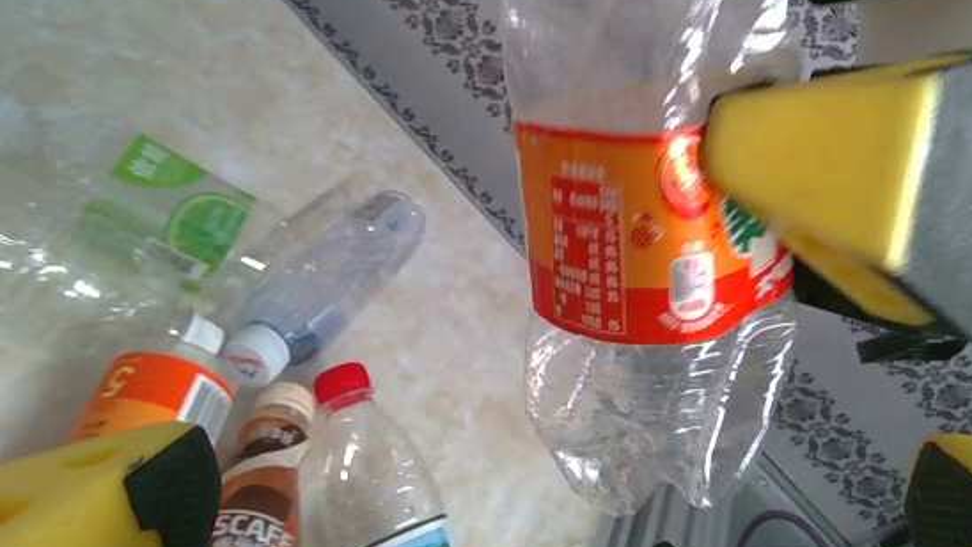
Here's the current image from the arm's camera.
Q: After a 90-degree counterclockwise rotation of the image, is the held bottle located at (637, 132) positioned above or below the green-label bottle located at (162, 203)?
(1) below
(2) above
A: 2
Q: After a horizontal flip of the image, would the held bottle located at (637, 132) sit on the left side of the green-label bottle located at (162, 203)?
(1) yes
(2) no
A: 1
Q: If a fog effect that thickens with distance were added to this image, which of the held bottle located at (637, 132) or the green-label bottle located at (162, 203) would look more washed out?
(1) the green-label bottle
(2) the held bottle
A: 1
